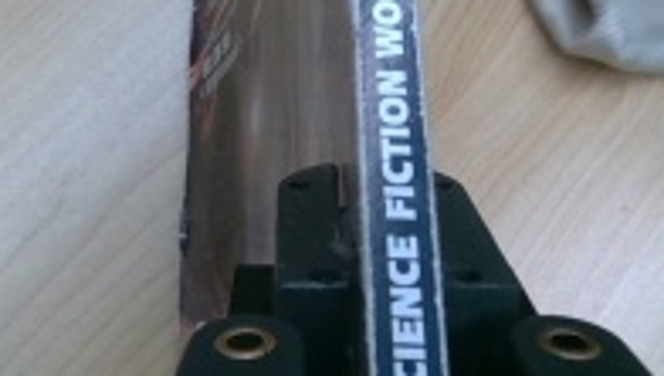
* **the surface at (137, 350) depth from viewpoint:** 9.6 in
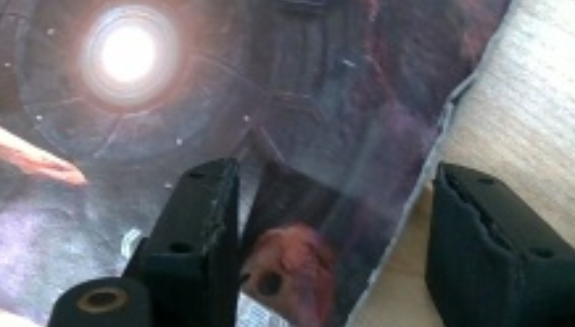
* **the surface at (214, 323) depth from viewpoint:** 3.0 in
